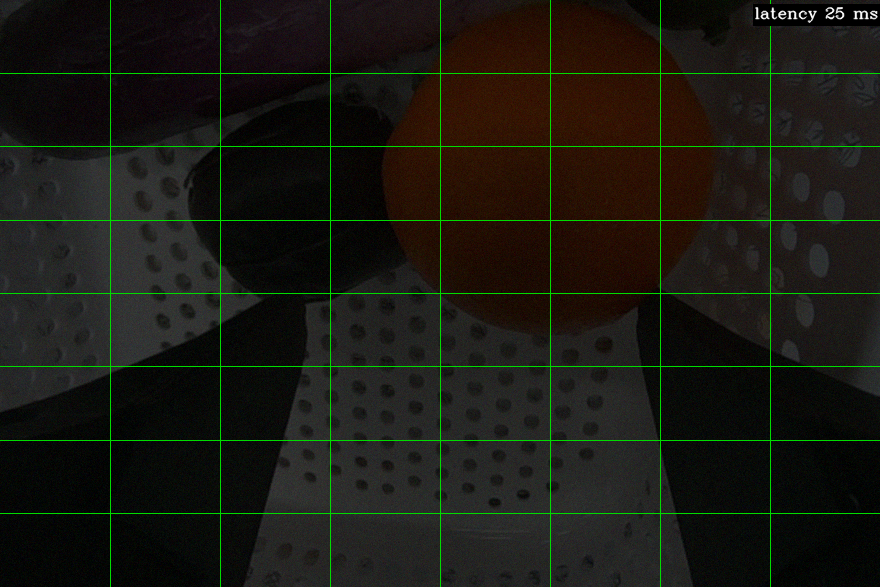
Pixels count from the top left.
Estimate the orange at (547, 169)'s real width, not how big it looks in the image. Roughly 65 millimeters
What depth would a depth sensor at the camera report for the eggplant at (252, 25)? Roughly 145 millimeters
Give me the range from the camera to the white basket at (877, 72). Roughly 110 millimeters
